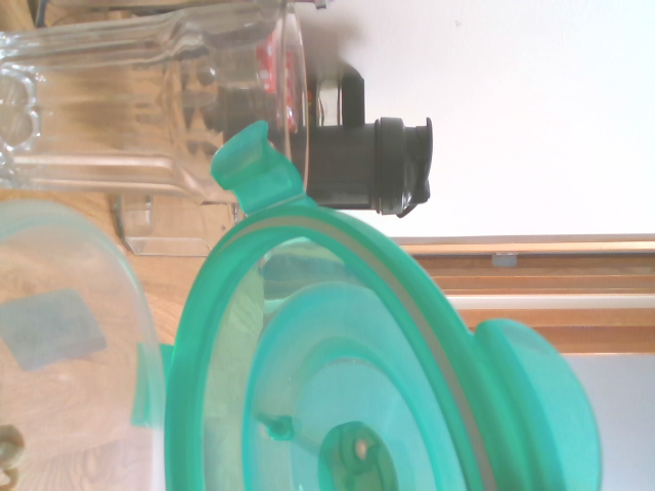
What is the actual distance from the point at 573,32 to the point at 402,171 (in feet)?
0.676

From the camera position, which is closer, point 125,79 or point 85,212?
point 125,79

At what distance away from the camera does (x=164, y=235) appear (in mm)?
471

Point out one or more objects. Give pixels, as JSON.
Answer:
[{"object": "lid", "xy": [349, 380]}]

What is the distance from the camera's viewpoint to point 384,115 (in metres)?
0.733

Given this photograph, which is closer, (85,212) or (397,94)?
(85,212)

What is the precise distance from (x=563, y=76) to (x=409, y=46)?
0.587 ft

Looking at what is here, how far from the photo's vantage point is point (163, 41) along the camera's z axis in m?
0.246

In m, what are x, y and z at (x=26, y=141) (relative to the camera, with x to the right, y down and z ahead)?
(-0.134, -0.043, 0.277)

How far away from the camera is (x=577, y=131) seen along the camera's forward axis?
2.578 feet

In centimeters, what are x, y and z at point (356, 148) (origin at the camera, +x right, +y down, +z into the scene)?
(2.7, -8.8, 60.0)

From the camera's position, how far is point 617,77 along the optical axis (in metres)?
0.666

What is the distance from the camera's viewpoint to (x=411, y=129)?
1.994ft

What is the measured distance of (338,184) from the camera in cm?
61.8

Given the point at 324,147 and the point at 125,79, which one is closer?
the point at 125,79

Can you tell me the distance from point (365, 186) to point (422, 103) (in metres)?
0.163

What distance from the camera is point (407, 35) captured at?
58.9 cm
